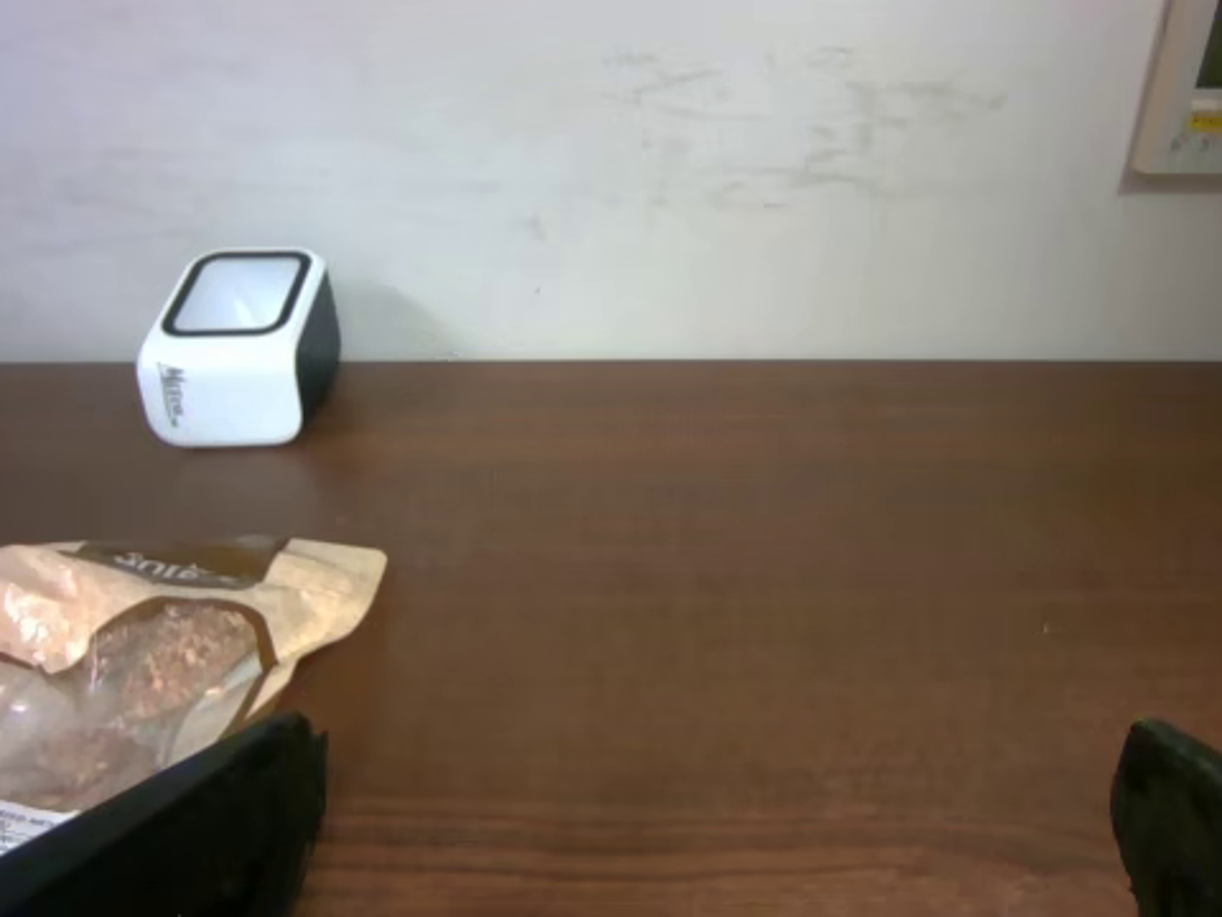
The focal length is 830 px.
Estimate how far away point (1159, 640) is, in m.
0.37
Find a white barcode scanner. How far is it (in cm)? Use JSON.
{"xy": [240, 352], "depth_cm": 48.1}
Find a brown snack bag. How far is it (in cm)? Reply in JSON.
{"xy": [126, 645], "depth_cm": 29.9}
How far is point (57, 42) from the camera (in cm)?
51.6
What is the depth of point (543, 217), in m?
0.59
